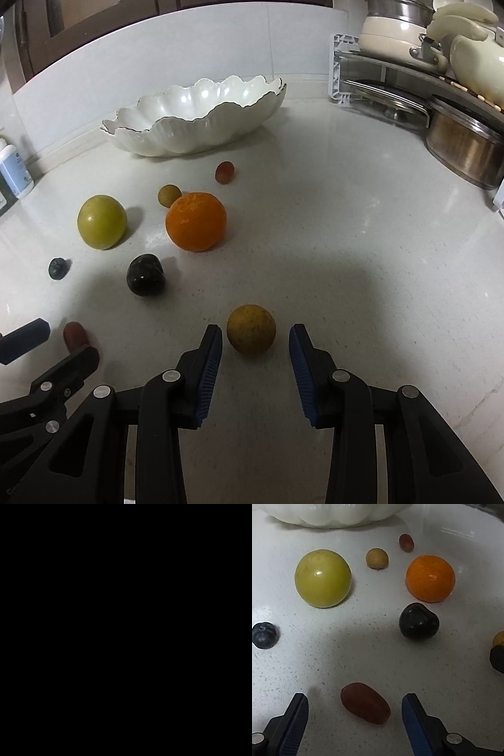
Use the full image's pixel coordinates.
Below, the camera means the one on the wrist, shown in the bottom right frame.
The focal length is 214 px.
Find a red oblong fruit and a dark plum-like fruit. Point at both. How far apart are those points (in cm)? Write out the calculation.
Red oblong fruit: at (364, 707), depth ≈ 12.1 cm
Dark plum-like fruit: at (418, 620), depth ≈ 14.8 cm
Difference across the image ≈ 6.6 cm
Depth difference = 14.8 - 12.1 = 2.7 cm
Total distance = √(difference across the image² + depth difference²) = √(6.6² + 2.7²) = 7.1 cm
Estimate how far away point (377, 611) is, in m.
0.181
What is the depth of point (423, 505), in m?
0.363
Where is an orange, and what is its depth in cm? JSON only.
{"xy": [430, 578], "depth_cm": 16.6}
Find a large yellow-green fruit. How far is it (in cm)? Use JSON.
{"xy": [323, 578], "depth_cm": 15.7}
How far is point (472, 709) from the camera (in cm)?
12.9
